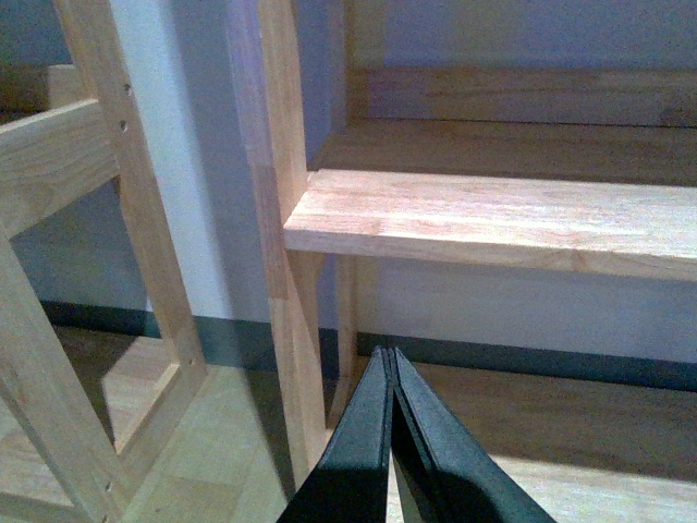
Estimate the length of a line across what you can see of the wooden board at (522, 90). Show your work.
Physical span ~ 5.6 cm
Edge pixels: (522, 121), (523, 68)
Span in pixels = sqrt((523 - 522)**2 + (121 - 68)**2) = 53 px
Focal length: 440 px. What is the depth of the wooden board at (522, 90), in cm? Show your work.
Distance from the camera = focal length * physical span / span in pixels = 440 * 5.6 / 53 = 46.5 cm
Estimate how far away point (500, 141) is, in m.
0.444
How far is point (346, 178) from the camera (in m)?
0.365
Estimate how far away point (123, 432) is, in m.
0.618
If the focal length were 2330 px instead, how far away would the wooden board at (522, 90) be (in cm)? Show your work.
Distance from the camera = focal length * physical span / span in pixels = 2330 * 5.6 / 53 = 246.2 cm
